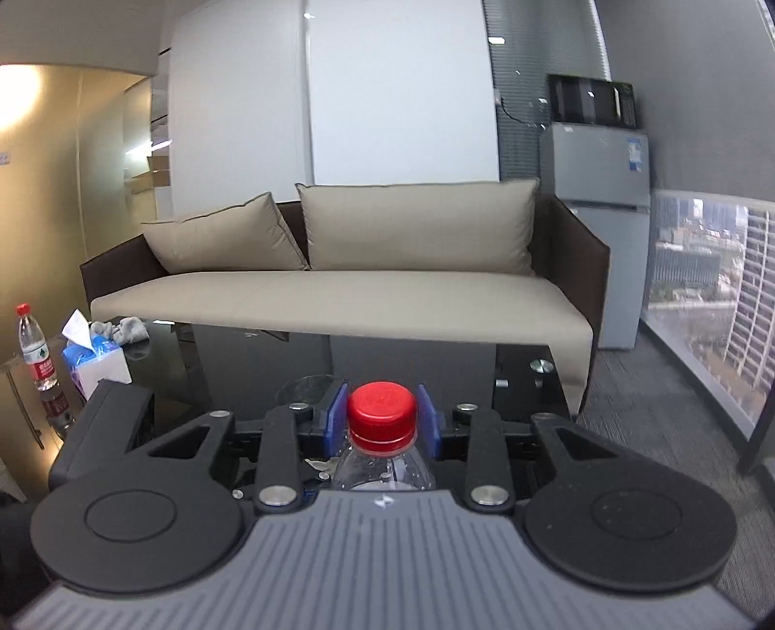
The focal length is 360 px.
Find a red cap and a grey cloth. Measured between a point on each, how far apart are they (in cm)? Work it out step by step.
Red cap: at (380, 410), depth ≈ 12.1 cm
Grey cloth: at (130, 331), depth ≈ 72.7 cm
Difference in the image plane ≈ 62.9 cm
Depth difference = 72.7 − 12.1 = 60.6 cm
Straight-line distance = √(difference in the image plane² + depth difference²) = √(62.9² + 60.6²) = 87.3 cm
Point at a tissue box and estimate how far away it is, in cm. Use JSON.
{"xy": [87, 366], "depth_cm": 45.4}
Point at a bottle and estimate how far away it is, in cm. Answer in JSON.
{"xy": [380, 458], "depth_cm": 12.4}
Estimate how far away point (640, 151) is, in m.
1.19
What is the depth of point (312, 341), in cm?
73.1
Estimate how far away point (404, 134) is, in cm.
158.2
